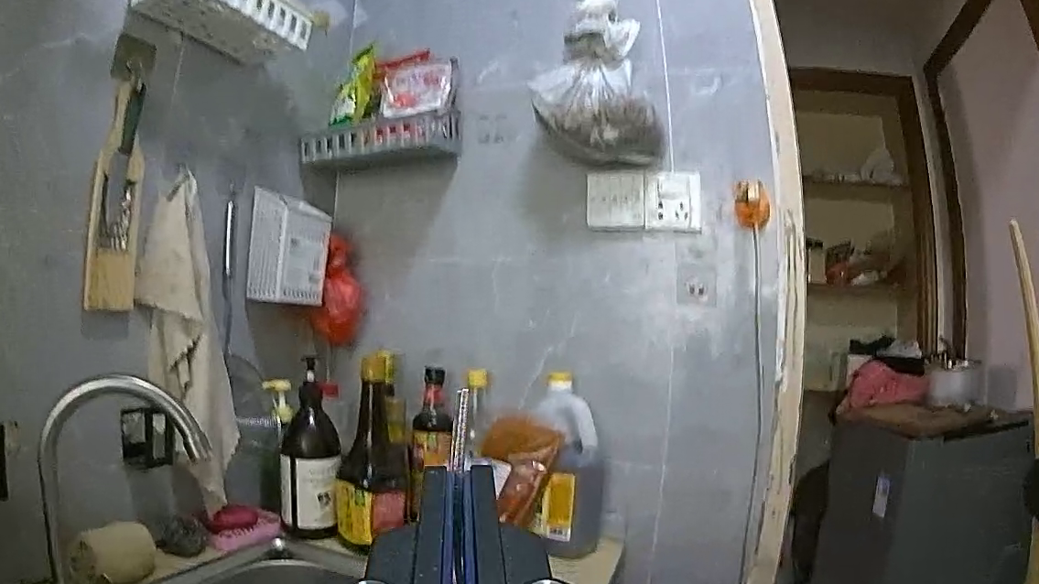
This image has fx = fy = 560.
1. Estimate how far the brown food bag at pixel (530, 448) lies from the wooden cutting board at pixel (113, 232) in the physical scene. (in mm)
601
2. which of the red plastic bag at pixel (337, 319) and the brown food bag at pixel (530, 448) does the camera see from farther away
red plastic bag
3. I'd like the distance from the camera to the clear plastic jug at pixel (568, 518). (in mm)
715
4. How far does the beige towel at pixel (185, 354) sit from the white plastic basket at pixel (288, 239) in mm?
237
